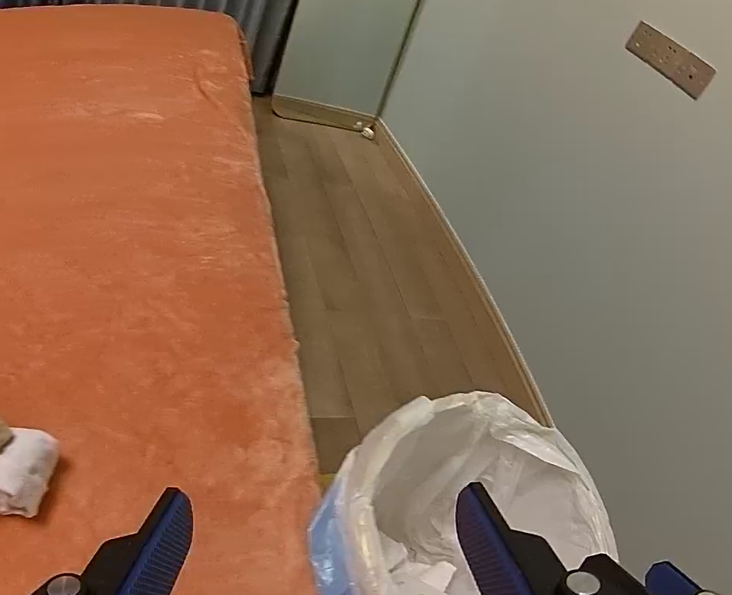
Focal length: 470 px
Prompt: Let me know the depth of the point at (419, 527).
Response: 48.4 cm from the camera.

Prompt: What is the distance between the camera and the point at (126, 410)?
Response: That's 30.7 cm.

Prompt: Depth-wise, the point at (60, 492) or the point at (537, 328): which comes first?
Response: The point at (60, 492) is in front.

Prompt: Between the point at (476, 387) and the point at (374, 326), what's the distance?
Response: Just about 31.0 cm.

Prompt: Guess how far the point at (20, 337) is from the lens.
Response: Depth: 31.0 cm.

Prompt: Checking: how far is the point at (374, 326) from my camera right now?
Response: Close to 120.4 cm.

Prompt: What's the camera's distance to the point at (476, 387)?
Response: I'd estimate 119.3 cm.

